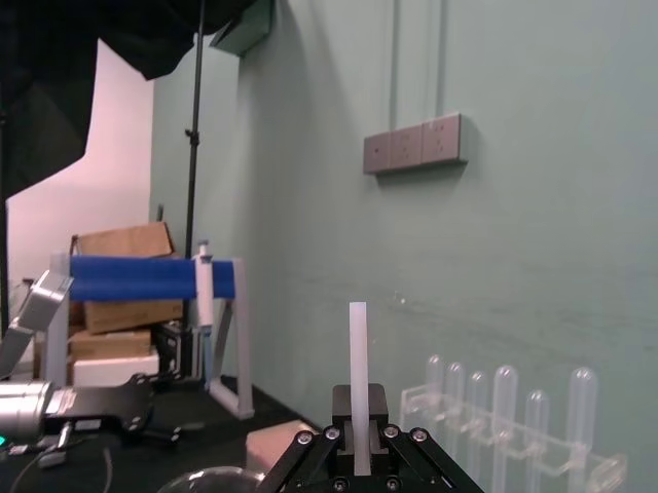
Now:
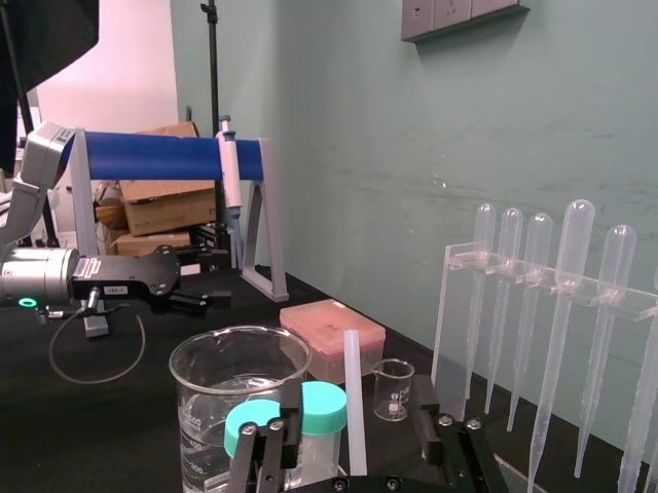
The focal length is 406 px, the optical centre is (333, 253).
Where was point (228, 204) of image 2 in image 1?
[200, 323]
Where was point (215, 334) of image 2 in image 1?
[190, 478]
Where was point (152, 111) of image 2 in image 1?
[124, 207]
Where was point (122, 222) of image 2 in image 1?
[79, 318]
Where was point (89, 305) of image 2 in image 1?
[60, 443]
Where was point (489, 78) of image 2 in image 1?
[439, 212]
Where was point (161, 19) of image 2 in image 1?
[143, 126]
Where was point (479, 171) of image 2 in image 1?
[433, 290]
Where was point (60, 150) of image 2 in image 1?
[60, 299]
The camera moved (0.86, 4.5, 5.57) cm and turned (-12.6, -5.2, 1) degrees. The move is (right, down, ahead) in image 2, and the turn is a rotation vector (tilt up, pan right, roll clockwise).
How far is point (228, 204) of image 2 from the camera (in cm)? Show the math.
In image 1: (200, 323)
Lens distortion: small
Corrected for the turn = (200, 323) rotated by (12.6, 5.2, -1) degrees = (242, 234)
Shift in y = 234 − 204 = 30 px
Pixels from centre = 234 − 253 = -19 px
Depth = (focal length × move down − pixels from centre × move ahead) ÷ shift = (406 × 4.5 − (-19) × 5.57) ÷ 30 = (1827 − (-105.83)) ÷ 30 = 1932.83 ÷ 30 = 64.4 cm
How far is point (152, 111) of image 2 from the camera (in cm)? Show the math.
In image 1: (124, 207)
Lens distortion: small
Corrected for the turn = (124, 207) rotated by (12.6, 5.2, -1) degrees = (158, 120)
Shift in y = 120 − 111 = 9 px, too small to triangulate
Estimated depth ≈ 238.5 cm
